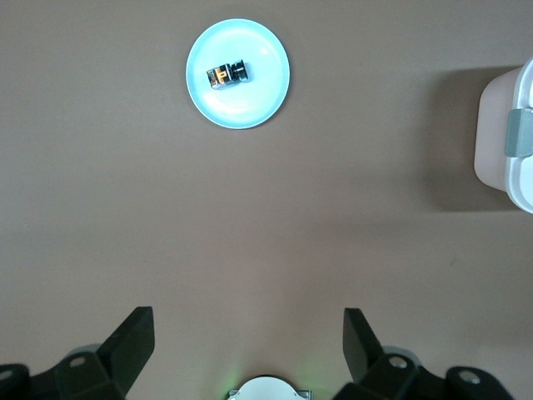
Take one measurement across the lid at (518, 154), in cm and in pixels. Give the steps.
Actual size ≈ 18.0 cm
Edge pixels: (518, 76), (518, 206)
Size in the image = 206 − 76 = 130 px
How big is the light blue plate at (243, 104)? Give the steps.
Actual size ≈ 18.5 cm
Edge pixels: (237, 19), (237, 128)
Size in the image = 128 − 19 = 109 px
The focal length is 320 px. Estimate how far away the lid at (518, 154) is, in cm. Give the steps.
Depth = focal length × actual size ÷ size in the image = 320 × 18.0 ÷ 130 = 44.3 cm
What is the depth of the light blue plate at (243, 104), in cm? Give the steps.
Depth = focal length × actual size ÷ size in the image = 320 × 18.5 ÷ 109 = 54.3 cm
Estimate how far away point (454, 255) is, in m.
0.635
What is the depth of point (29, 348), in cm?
73.5
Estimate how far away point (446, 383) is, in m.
0.099
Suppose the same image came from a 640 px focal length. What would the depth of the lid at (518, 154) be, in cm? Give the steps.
Depth = focal length × actual size ÷ size in the image = 640 × 18.0 ÷ 130 = 88.6 cm
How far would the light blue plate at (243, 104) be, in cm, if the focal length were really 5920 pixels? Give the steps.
Depth = focal length × actual size ÷ size in the image = 5920 × 18.5 ÷ 109 = 1004.8 cm
